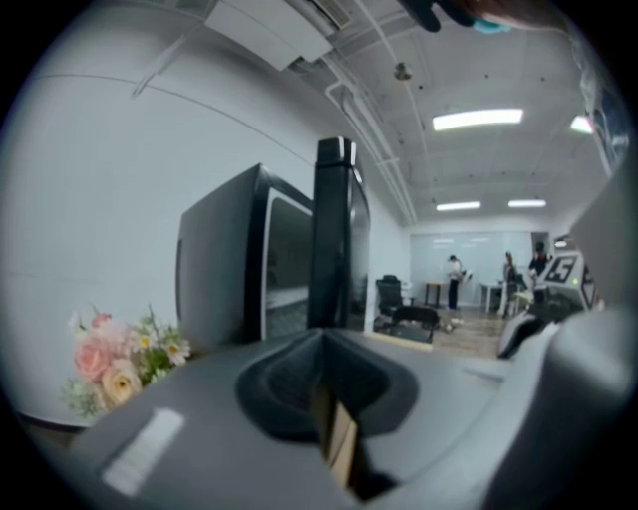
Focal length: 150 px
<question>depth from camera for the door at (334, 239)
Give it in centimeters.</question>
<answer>approx. 11 cm</answer>
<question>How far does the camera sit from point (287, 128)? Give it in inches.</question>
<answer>approx. 46 in</answer>
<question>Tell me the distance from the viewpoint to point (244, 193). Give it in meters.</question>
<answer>approx. 0.16 m</answer>
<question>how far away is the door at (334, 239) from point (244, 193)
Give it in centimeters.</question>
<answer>approx. 12 cm</answer>
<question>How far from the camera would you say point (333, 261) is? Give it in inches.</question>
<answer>approx. 4 in</answer>
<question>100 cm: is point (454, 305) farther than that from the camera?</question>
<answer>yep</answer>
